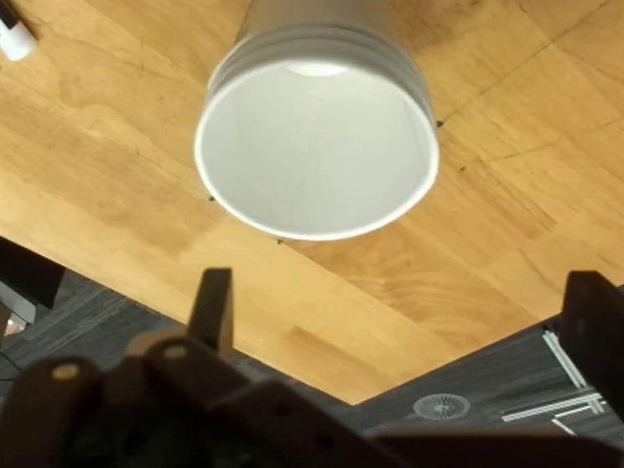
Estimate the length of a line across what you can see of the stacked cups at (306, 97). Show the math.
Physical size ≈ 8.4 cm
Edge pixels: (194, 150), (406, 52)
Size in the image = sqrt((406 - 194)^2 + (150 - 52)^2) = 234 px
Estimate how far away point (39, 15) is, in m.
0.34
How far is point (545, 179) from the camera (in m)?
0.41
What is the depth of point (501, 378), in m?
2.30
